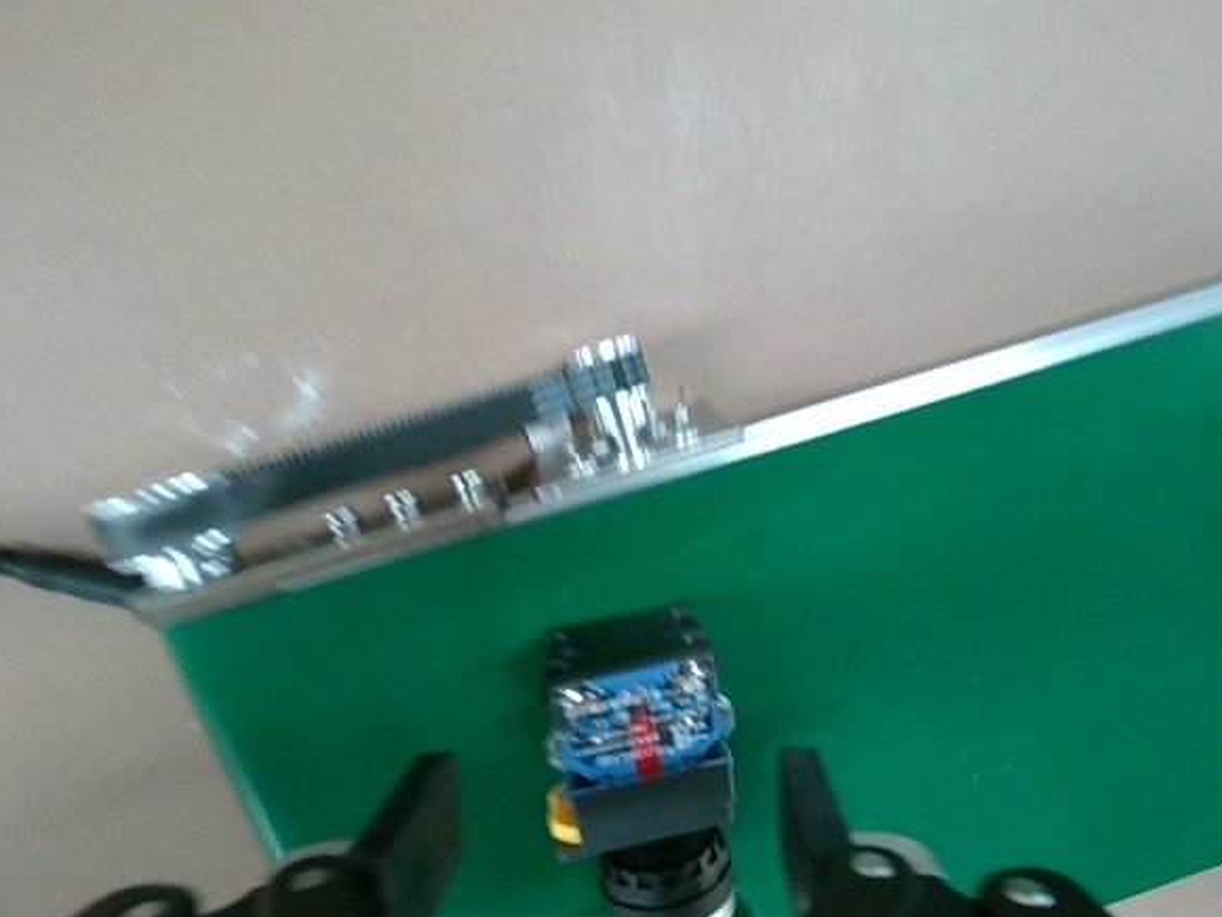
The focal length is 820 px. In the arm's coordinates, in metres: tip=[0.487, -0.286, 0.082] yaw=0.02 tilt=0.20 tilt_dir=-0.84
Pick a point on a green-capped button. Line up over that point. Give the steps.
Green-capped button: pixel (637, 749)
Going straight down, the gripper lands at: (619, 787)
Offset right in the picture ≈ 0.004 m
Offset up in the picture ≈ 0.008 m
Picture right, in the arm's axes = (cos(yaw), sin(yaw)) = (cos(0.02), sin(0.02)) = (1.000, 0.020)
Picture up, in the arm's axes = (-sin(yaw), cos(yaw)) = (-0.020, 1.000)
Move = offset right × picture right + offset up × picture up = 0.004 × (1.000, 0.020) + 0.008 × (-0.020, 1.000) = (0.004, 0.008) m
Target = tip + move = (0.487, -0.286) + (0.004, 0.008) = (0.491, -0.278) m
Length of the move = √(0.004² + 0.008²) = 0.009 m
Already lined up (within 0.02 m)? 0.009 < 0.02, so yes
